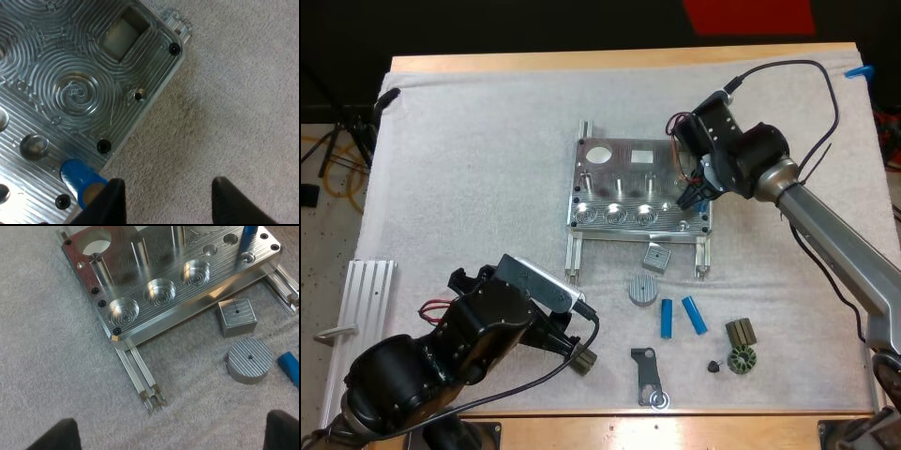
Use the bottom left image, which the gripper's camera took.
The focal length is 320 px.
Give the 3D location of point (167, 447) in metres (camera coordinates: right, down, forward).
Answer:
(0.021, 0.127, 0.365)

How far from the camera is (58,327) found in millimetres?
458

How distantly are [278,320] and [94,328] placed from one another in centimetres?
25.1

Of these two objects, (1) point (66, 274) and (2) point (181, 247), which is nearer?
(2) point (181, 247)

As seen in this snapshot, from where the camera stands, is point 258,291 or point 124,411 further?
point 258,291

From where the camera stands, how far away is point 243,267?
1.274 ft

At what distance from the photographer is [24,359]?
17.47 inches

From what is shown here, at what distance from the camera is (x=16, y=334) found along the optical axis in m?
0.46

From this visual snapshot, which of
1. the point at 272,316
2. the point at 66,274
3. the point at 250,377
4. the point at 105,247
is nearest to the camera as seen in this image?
the point at 250,377

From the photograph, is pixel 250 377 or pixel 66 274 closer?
pixel 250 377

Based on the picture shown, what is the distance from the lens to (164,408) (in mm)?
385

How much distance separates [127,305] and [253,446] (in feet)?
0.72

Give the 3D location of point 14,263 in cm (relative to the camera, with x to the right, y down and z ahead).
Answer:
(-21.7, -12.0, 52.3)

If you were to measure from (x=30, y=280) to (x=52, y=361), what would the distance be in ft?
0.49

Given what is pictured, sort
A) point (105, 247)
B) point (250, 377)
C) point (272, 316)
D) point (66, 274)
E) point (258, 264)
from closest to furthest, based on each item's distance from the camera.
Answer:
point (250, 377) < point (258, 264) < point (272, 316) < point (105, 247) < point (66, 274)

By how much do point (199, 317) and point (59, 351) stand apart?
198 mm

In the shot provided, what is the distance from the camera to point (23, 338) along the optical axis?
1.505 feet

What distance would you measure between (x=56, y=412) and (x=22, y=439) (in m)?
0.05

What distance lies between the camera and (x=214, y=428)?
0.37 meters

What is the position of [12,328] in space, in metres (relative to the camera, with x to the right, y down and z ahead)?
(-0.198, -0.014, 0.469)

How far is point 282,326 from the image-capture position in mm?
409

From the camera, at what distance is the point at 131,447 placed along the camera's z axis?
371 millimetres

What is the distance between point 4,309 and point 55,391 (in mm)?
164
